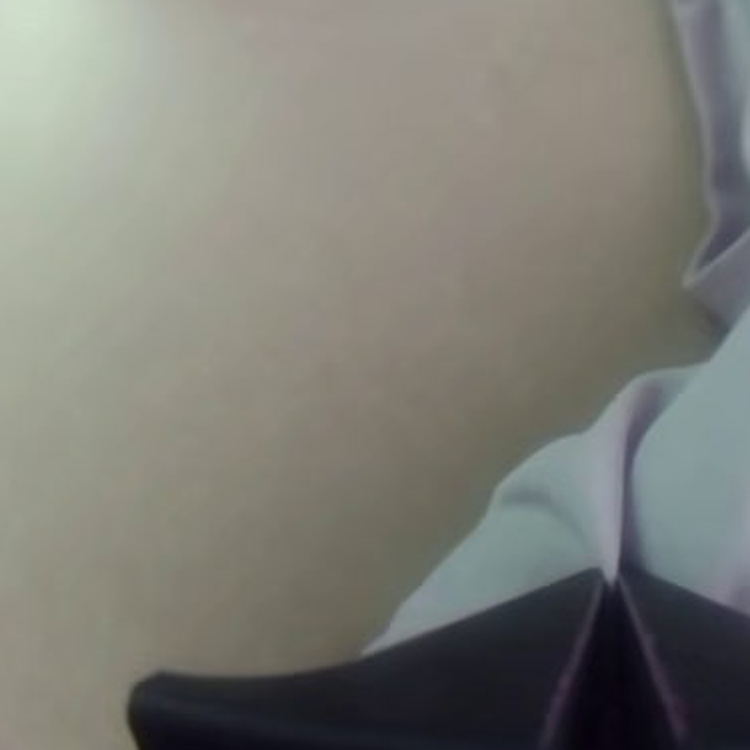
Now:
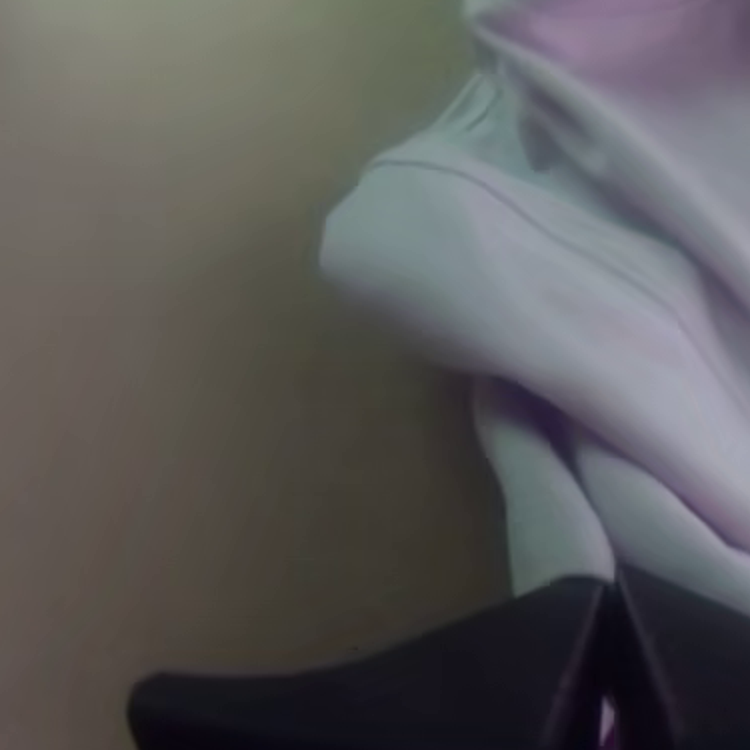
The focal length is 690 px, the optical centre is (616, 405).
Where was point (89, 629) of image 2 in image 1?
[646, 327]
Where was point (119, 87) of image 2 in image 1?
out of view
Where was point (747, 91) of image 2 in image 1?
out of view
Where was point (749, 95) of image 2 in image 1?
out of view
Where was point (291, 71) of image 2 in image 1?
out of view
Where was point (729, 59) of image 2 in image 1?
out of view
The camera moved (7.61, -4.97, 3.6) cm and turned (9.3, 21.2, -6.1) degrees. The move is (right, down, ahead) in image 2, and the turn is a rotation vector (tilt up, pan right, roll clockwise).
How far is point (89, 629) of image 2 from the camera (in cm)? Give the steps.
Same point in image 1: (646, 327)
Lens distortion: too large to triangulate
Estimated depth ≈ 12.6 cm
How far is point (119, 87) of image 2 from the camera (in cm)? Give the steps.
Same point in image 1: out of view, so can't triangulate
Estimated depth ≈ 16.0 cm
